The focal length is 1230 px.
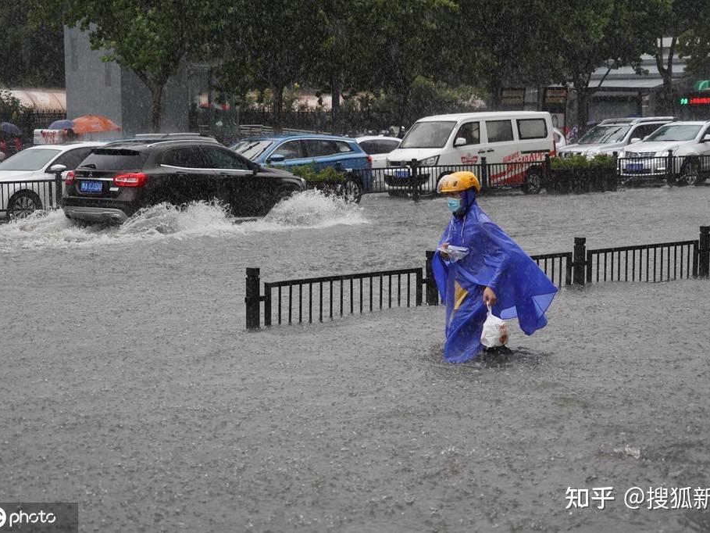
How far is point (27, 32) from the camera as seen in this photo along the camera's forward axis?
62705 millimetres

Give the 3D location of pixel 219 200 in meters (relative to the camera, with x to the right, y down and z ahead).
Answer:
(-2.15, -1.05, 19.64)

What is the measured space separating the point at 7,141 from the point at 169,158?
26.0 meters

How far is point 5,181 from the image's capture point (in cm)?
1951

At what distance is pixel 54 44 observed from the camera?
228 feet

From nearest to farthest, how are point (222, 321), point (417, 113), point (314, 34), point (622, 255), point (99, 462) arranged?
point (99, 462)
point (222, 321)
point (622, 255)
point (314, 34)
point (417, 113)

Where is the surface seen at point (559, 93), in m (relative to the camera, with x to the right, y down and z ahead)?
(7.54, -6.37, 45.37)

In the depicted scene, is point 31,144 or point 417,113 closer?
point 31,144

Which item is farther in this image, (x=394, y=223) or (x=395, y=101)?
(x=395, y=101)

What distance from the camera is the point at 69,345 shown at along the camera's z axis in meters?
10.4

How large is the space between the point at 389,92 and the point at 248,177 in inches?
1230

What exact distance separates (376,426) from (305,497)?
1.52 meters

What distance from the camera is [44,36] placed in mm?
68520

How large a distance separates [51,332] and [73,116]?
31.8 metres

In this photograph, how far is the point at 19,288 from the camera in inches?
537

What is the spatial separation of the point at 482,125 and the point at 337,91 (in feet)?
60.1

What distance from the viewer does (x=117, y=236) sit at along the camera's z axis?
17954mm

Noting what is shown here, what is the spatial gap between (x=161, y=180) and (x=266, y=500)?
12889 millimetres

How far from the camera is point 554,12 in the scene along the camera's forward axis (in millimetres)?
43467

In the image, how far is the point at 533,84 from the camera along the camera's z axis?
6358 centimetres

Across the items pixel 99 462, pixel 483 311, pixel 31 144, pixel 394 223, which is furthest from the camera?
pixel 31 144

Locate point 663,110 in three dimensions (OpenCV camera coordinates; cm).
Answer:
(1542, -779, 6155)
